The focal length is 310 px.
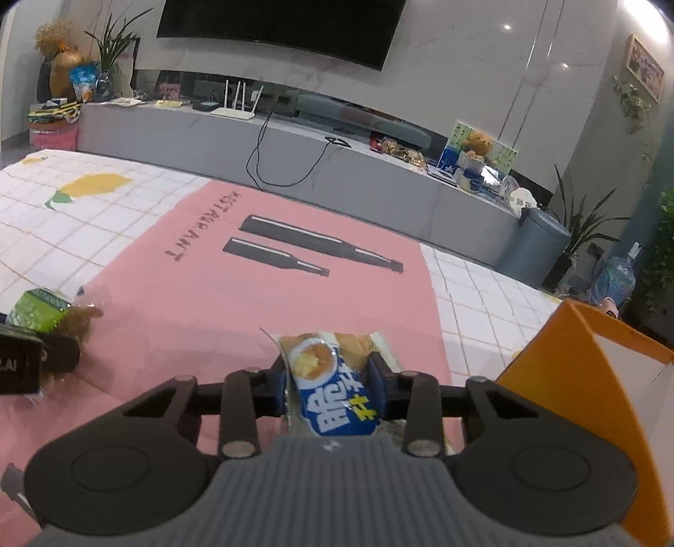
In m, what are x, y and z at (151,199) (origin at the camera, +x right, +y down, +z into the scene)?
(-0.202, -0.094, 0.301)

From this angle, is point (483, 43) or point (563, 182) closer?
point (483, 43)

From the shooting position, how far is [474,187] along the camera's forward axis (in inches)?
50.90

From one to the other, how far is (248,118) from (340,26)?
0.597m

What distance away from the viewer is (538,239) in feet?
3.798

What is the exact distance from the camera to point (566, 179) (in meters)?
1.367

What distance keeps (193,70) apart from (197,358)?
173.5 cm

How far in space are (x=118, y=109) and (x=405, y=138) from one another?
58.81 inches

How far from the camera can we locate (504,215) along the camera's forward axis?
130.3cm

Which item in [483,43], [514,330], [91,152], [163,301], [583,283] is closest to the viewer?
[163,301]

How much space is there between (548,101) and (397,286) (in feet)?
5.482

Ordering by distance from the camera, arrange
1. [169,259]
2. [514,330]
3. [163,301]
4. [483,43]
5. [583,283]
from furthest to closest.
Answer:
1. [583,283]
2. [483,43]
3. [514,330]
4. [169,259]
5. [163,301]

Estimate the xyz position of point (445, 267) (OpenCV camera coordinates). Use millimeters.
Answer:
(135, -20, 364)

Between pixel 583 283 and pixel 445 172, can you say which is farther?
pixel 583 283

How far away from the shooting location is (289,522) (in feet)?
0.132

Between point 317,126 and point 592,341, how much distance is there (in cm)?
159.3

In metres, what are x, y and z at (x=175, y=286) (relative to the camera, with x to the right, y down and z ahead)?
(-0.117, 0.002, 0.214)

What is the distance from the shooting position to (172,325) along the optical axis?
185 millimetres

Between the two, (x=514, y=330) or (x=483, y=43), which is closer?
(x=514, y=330)

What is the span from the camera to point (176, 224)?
0.278m

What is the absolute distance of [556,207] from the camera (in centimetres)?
146.7

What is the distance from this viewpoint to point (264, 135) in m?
1.224

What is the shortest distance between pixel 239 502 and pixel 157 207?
0.324 m
